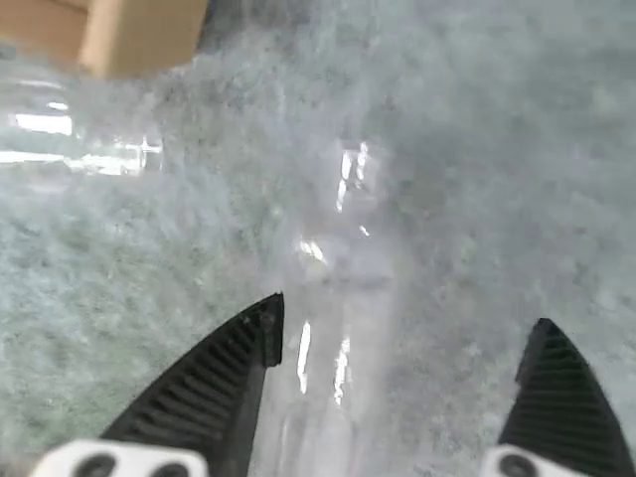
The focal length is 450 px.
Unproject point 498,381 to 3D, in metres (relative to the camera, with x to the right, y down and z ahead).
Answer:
(0.065, 0.054, 0.172)

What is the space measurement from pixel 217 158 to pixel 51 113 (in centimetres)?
5.4

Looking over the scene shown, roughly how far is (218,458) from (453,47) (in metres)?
0.118

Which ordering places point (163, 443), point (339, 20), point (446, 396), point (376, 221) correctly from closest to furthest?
point (163, 443) → point (339, 20) → point (376, 221) → point (446, 396)

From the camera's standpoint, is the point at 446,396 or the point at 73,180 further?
the point at 446,396

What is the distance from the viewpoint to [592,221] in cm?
14.3

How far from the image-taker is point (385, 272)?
0.155 meters

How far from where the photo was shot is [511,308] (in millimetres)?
158

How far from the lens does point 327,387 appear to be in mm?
178

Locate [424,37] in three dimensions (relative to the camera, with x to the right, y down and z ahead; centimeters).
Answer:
(2.7, -5.7, 12.7)

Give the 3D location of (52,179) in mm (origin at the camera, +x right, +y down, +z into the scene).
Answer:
(-91, -20, 149)

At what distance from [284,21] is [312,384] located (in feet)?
0.425

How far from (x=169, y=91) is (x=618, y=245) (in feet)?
0.494

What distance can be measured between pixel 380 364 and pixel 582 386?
0.086 meters

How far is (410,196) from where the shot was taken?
5.65 inches

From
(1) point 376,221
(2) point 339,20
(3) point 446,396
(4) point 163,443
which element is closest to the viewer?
(4) point 163,443

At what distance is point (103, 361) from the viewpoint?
0.178 meters

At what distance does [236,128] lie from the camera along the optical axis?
0.140 m

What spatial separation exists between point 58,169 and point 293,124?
80 millimetres

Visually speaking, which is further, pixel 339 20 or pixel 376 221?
pixel 376 221

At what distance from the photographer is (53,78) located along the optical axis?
0.138 m

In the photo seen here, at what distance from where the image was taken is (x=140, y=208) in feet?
0.496

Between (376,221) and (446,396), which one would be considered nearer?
(376,221)
